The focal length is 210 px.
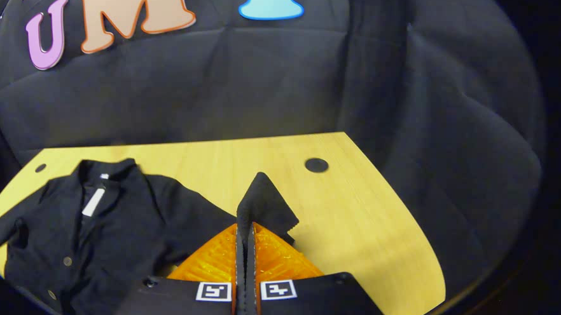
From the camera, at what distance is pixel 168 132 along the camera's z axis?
0.554 metres

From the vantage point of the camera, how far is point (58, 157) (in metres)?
0.382

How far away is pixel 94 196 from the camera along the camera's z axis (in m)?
0.275

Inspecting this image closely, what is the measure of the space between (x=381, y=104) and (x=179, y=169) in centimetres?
68.4

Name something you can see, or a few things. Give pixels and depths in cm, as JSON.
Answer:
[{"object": "pale wood-grain bench", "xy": [357, 234], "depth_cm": 29.8}]

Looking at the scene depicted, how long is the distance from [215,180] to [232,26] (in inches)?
16.77

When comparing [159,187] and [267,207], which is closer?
[267,207]

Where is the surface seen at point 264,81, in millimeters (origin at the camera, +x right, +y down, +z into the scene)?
(-34, -229, 526)

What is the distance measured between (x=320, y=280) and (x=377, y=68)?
0.706m

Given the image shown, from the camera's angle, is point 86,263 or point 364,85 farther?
point 364,85

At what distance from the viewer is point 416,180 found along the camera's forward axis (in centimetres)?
74.1

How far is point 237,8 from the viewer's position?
1.297ft

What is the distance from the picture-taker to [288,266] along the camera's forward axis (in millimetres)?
90

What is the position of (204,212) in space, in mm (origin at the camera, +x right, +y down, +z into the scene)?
(-117, 100, 307)

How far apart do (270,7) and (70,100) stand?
27.48 inches

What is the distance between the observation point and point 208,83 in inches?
19.60

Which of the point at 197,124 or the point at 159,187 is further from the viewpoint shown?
the point at 197,124

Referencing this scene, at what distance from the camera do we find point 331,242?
0.285 metres
